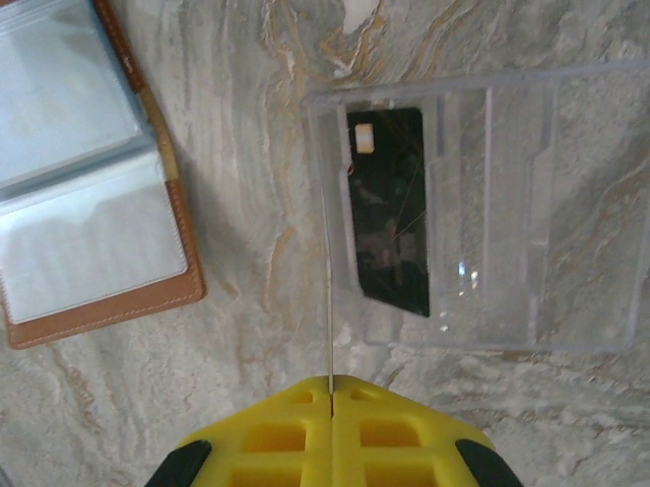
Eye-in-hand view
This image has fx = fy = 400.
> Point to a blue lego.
blue lego not visible
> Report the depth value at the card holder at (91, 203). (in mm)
187 mm
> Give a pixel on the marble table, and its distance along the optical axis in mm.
(254, 254), 208 mm
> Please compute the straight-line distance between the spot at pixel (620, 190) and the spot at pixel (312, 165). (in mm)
149 mm
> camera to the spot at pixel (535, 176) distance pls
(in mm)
188 mm
